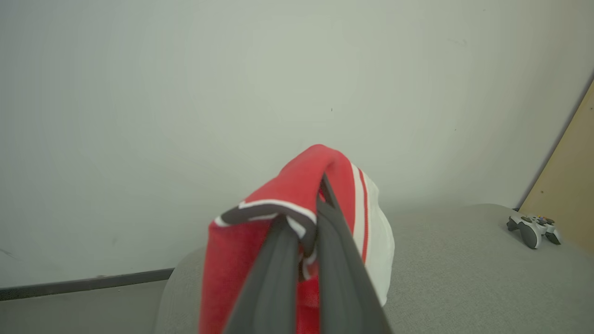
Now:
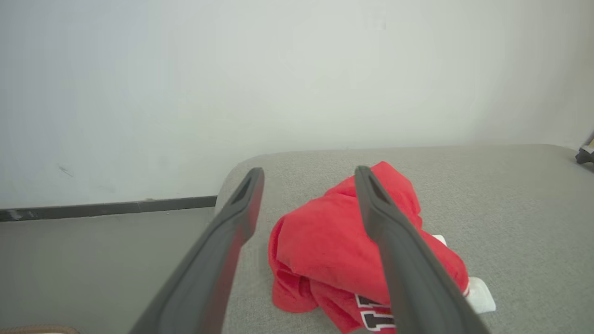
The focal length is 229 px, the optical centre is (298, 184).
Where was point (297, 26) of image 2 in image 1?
[258, 136]
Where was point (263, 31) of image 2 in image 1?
[229, 142]
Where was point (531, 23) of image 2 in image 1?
[466, 113]
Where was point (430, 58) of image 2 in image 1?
[380, 149]
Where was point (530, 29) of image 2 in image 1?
[466, 117]
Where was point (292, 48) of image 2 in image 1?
[256, 152]
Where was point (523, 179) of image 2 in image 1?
[462, 275]
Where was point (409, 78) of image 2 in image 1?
[364, 165]
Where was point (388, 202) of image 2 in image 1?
moved
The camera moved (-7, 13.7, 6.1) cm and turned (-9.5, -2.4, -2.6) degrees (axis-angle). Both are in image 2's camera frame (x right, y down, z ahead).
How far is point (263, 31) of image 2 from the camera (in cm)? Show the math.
Match in image 1: (229, 142)
Lens distortion: small
Without the rotation = (229, 142) rotated by (9.5, 2.4, 2.6) degrees = (239, 99)
Disparity in y = 99 - 31 = 68 px
Pixels from centre = 99 - 184 = -85 px
Depth = (focal length * move down - pixels from centre * move ahead) / disparity = (229 * 13.7 - (-85) * 6.1) / 68 = (3137.3 - (-518.5)) / 68 = 3655.8 / 68 = 53.8 cm
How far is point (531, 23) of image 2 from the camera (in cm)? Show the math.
Match in image 1: (466, 113)
Lens distortion: too large to triangulate
Depth ~ 61.8 cm
